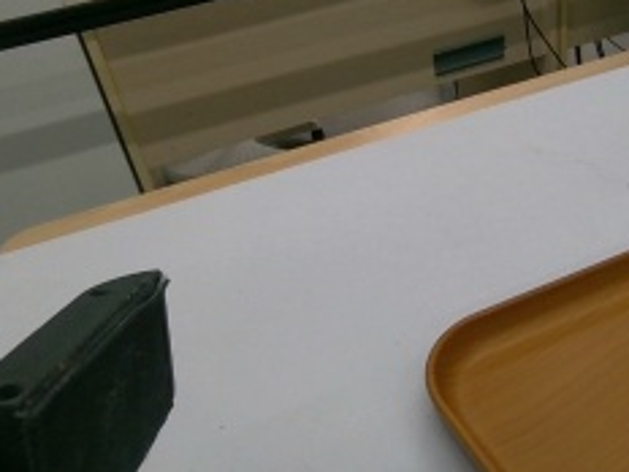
### Need depth of the spot at pixel (399, 191) from the camera. Answer in centimeters.
35.2

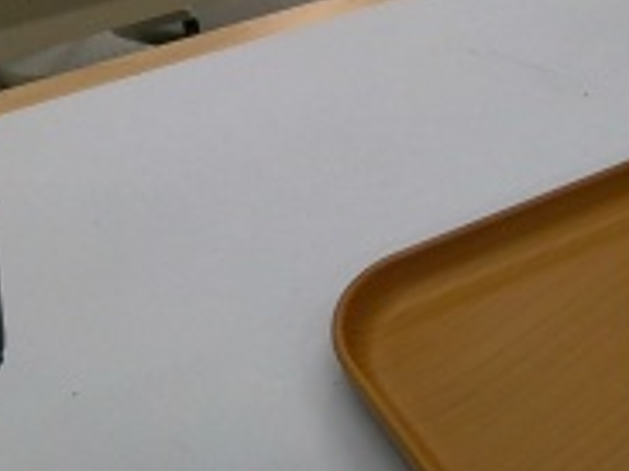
### Need depth of the spot at pixel (369, 183) from the camera. Answer in centimeters.
28.5

